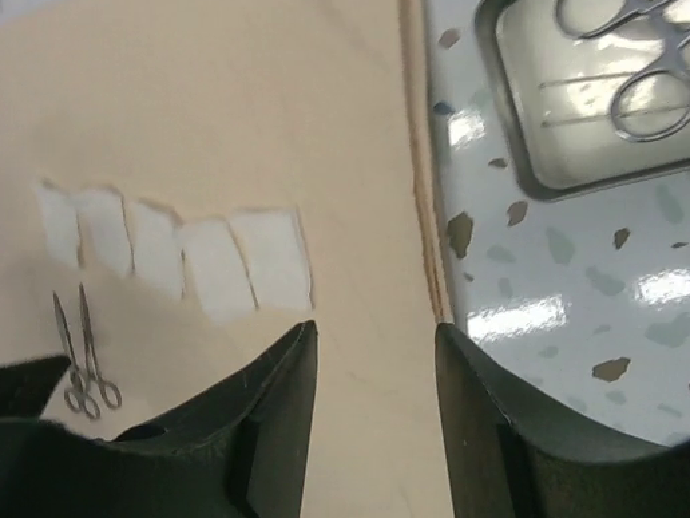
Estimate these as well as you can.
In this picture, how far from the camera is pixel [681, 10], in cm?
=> 19.1
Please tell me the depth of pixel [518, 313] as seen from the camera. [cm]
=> 26.6
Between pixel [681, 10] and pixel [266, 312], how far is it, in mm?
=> 276
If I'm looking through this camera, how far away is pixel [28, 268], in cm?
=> 51.0
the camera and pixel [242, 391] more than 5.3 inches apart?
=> no
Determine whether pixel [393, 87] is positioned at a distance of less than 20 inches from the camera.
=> yes
